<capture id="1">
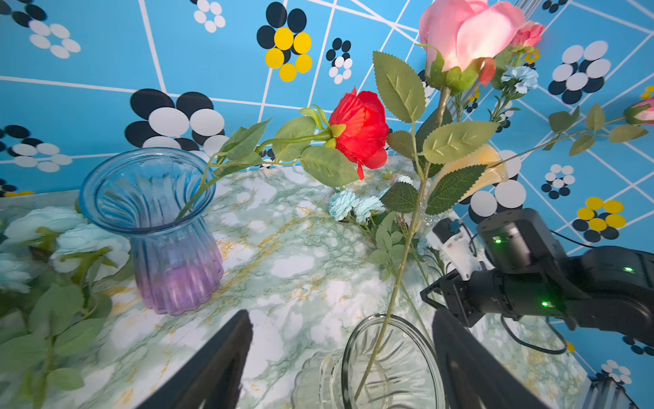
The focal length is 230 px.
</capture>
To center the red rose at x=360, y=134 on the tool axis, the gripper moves 22 mm to the right and 35 mm up.
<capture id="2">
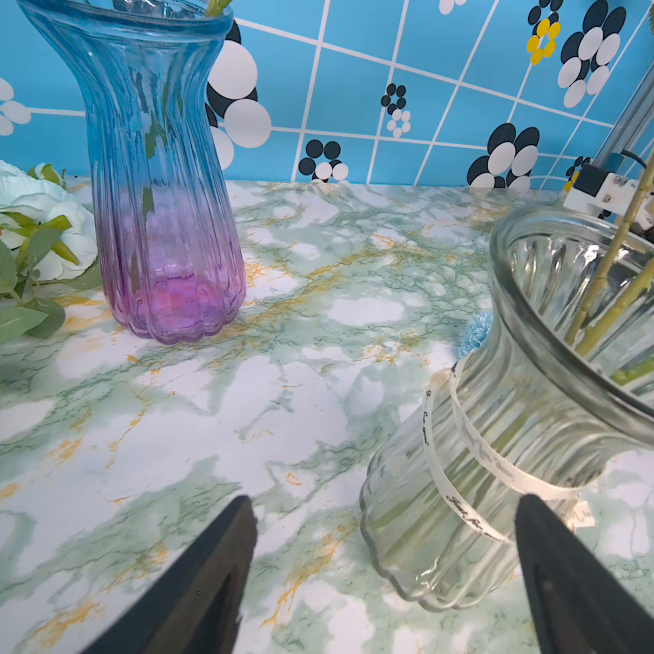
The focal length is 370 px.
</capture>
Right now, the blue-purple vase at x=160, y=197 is 237 mm from the gripper tips.
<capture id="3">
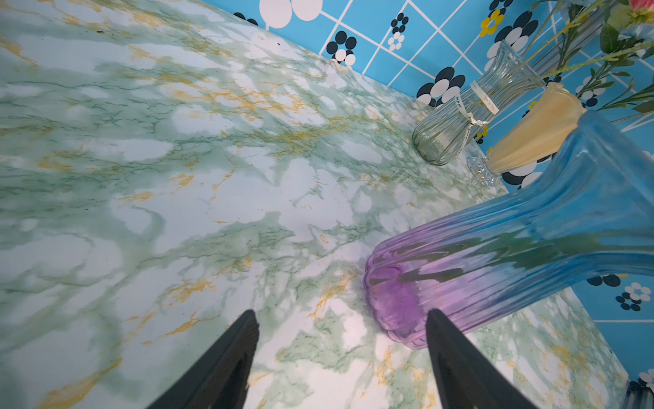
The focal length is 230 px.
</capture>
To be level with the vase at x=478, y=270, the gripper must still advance 59 mm.
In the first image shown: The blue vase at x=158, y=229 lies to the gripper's left.
